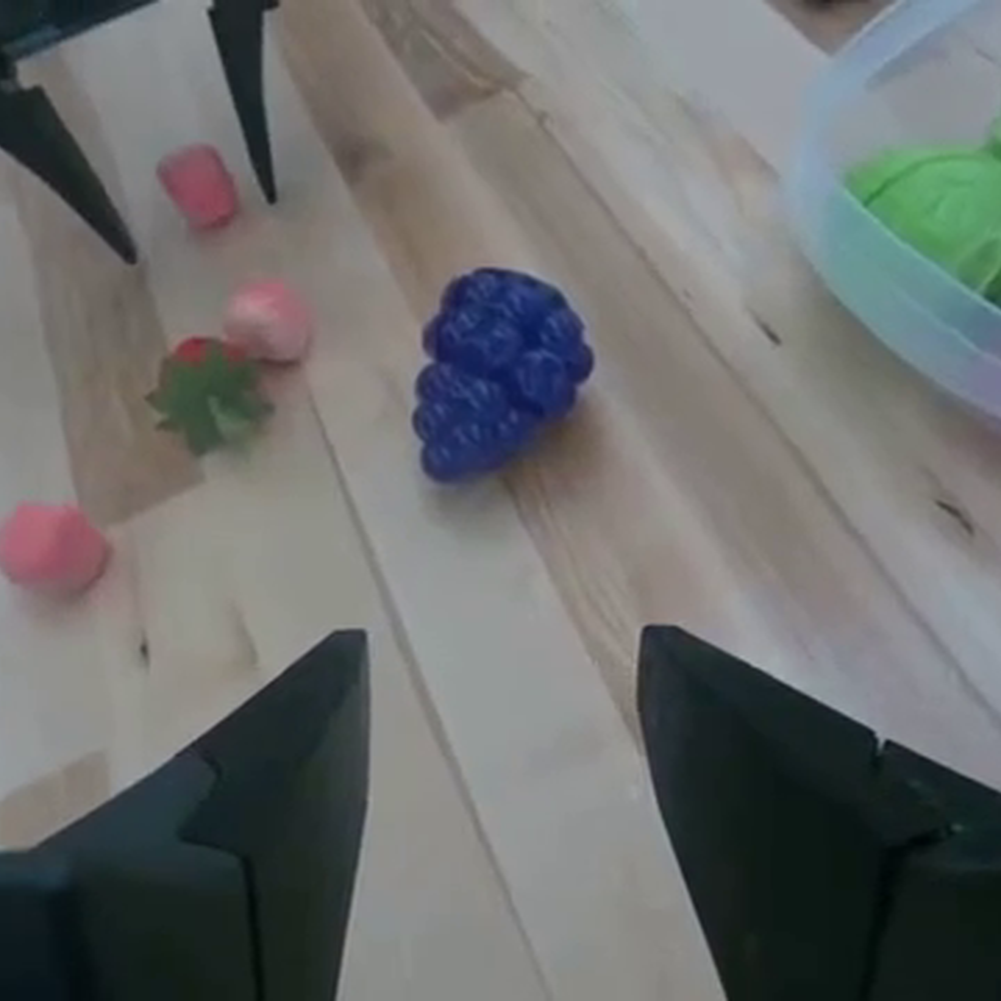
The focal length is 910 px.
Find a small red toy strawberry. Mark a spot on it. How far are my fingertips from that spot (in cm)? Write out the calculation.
Where the fingertips would meet: at (506, 660), depth ~ 10.9 cm
Small red toy strawberry: at (209, 404), depth ~ 29.1 cm
Ahead = object depth - fingertip depth = 29.1 - 10.9 = 18.2 cm
Right of the fingertips ~ -7.8 cm
Down from the fingertips ~ -5.1 cm
Total distance = sqrt(ahead**2 + right**2 + down**2) = sqrt(18.2**2 + (-7.8)**2 + (-5.1)**2) = 20.4 cm
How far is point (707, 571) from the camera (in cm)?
24.6
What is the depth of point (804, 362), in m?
0.268
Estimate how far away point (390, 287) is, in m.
0.324
